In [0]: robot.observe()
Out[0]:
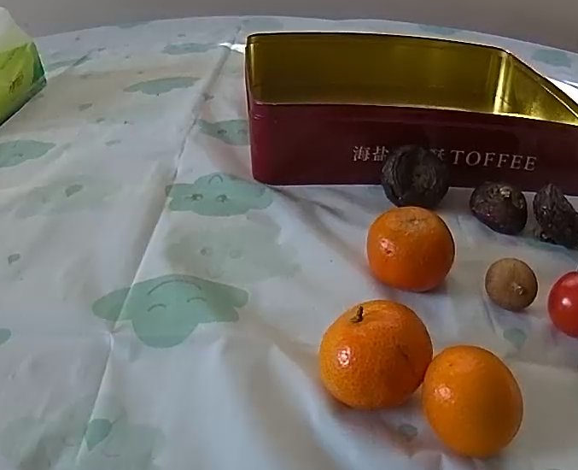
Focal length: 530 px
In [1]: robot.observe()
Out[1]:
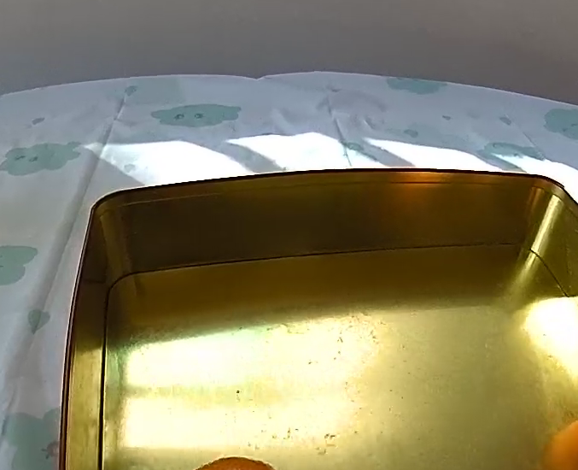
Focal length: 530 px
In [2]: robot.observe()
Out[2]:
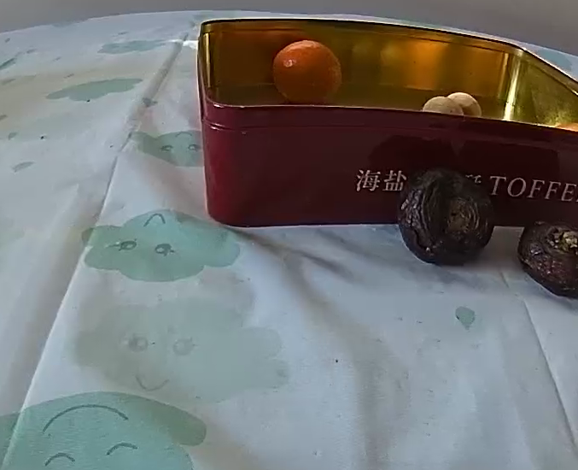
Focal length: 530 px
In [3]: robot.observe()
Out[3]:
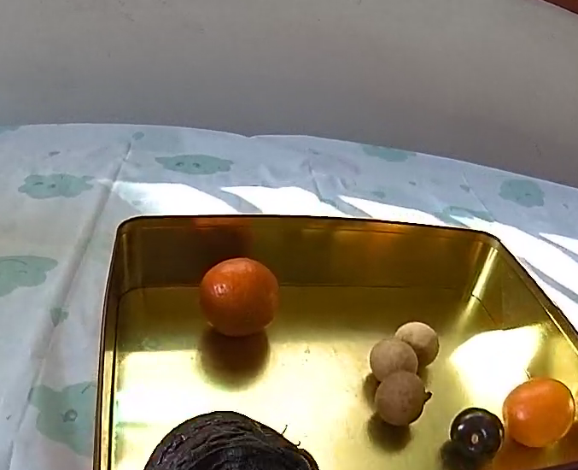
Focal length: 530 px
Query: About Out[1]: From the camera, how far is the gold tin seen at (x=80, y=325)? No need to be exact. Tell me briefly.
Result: Around 17 cm.
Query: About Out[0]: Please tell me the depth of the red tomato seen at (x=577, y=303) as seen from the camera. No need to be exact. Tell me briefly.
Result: That's 21 cm.
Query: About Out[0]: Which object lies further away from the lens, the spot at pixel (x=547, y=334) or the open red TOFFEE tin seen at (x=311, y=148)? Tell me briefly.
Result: The open red TOFFEE tin seen at (x=311, y=148) is the more distant one.
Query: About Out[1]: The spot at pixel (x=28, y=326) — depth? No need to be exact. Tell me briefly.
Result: About 22 cm.
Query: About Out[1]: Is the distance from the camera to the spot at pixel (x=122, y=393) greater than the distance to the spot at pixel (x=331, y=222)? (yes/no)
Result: No.
